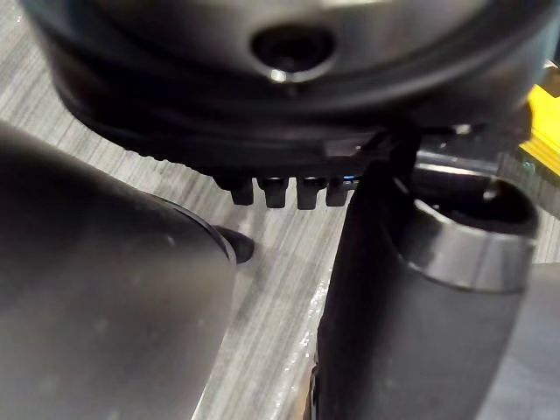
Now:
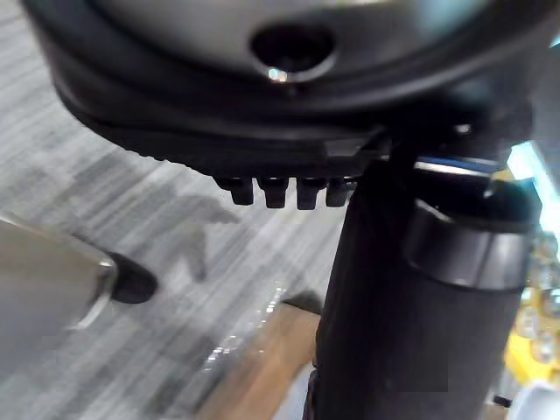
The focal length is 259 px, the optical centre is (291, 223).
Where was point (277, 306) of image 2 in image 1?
hidden
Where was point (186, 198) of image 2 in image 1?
hidden
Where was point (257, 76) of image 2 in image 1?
on the gripper
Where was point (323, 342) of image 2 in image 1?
on the gripper
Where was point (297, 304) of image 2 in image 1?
hidden
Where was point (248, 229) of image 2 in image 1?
hidden
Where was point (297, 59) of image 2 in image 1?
on the gripper
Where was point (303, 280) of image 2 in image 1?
hidden
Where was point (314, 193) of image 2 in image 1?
on the gripper
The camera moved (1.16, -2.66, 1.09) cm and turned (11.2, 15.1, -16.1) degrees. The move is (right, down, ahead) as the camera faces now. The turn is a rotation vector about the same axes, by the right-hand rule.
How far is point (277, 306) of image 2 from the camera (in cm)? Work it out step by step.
Same point in image 1: hidden, so can't triangulate
Depth by eye ≈ 62.6 cm
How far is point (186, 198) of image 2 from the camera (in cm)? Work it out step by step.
Same point in image 1: hidden, so can't triangulate
Depth by eye ≈ 55.6 cm
